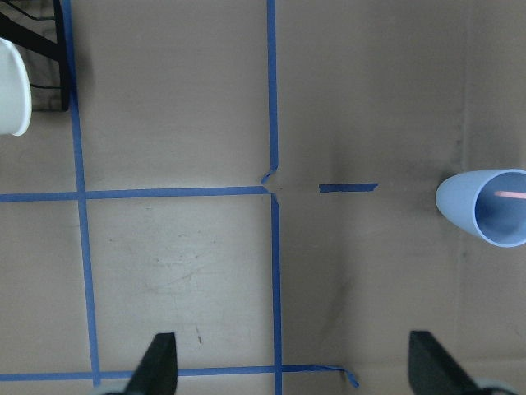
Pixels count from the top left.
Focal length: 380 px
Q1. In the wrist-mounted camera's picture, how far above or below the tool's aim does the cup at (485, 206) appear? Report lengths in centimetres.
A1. up by 1.6 centimeters

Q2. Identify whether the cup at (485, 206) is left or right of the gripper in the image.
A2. right

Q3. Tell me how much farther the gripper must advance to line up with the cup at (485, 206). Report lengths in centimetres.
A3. ~30.7 centimeters

